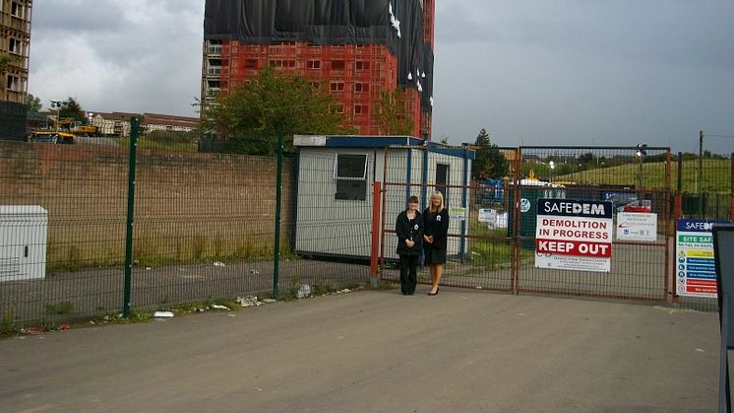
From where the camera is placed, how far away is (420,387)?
22.4 feet

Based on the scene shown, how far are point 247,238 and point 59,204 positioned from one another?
137 inches

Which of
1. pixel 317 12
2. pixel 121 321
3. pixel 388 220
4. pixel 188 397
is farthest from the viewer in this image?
pixel 317 12

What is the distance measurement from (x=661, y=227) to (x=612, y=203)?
3.71 ft

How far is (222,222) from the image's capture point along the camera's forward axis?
47.1ft

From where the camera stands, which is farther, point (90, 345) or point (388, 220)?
point (388, 220)

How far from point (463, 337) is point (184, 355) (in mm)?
3415

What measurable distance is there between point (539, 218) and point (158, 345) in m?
7.30

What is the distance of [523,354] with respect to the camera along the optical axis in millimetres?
8445

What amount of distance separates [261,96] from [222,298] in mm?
18684

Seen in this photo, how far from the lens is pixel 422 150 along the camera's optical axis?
53.3 feet

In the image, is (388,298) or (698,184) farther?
(698,184)

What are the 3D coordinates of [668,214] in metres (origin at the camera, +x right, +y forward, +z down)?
(5.00, 12.42, 0.13)

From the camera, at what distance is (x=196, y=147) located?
15398 millimetres

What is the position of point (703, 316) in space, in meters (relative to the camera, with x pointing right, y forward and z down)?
(5.26, 11.70, 1.72)

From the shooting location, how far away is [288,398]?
20.9ft

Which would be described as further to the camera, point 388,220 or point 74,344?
point 388,220

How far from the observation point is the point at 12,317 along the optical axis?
8.85 meters

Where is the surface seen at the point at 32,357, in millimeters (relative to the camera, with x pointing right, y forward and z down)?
(-3464, 7773, 1561)

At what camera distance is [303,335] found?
9258mm

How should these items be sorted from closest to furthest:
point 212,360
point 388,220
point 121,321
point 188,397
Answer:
point 188,397, point 212,360, point 121,321, point 388,220

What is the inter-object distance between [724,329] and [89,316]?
7623 mm

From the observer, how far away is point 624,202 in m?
13.2
